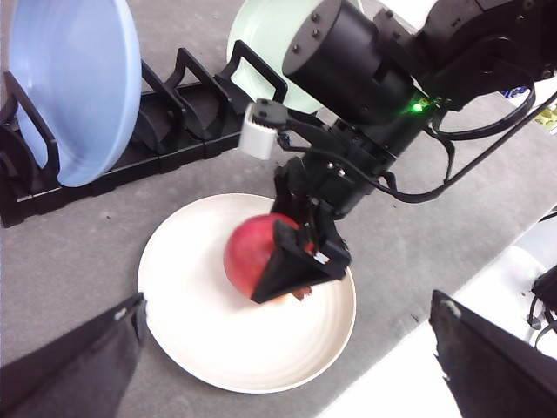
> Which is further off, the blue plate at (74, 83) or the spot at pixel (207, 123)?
spot at pixel (207, 123)
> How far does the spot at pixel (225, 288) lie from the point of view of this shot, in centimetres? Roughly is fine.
38
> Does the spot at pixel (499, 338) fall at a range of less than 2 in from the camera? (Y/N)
N
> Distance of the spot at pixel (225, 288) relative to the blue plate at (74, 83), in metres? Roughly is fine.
0.25
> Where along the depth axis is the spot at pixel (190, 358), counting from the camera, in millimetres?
327
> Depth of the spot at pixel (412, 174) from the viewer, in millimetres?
593
